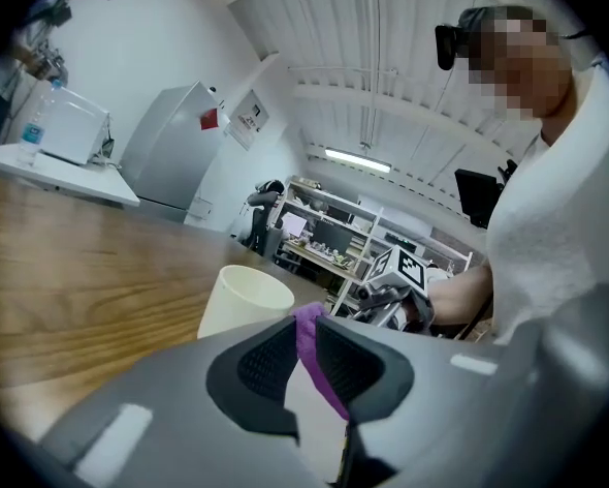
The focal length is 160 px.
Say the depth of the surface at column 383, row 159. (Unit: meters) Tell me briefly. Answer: Close to 2.79 metres.
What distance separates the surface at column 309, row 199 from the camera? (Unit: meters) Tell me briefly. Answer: Roughly 3.84 metres from the viewpoint.
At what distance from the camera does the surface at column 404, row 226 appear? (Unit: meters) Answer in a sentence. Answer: It's 2.71 metres away.
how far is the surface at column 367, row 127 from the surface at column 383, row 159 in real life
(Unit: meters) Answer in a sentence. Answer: They're about 0.85 metres apart.
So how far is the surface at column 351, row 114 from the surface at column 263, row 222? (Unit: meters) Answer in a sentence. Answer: I'd say 2.35 metres.
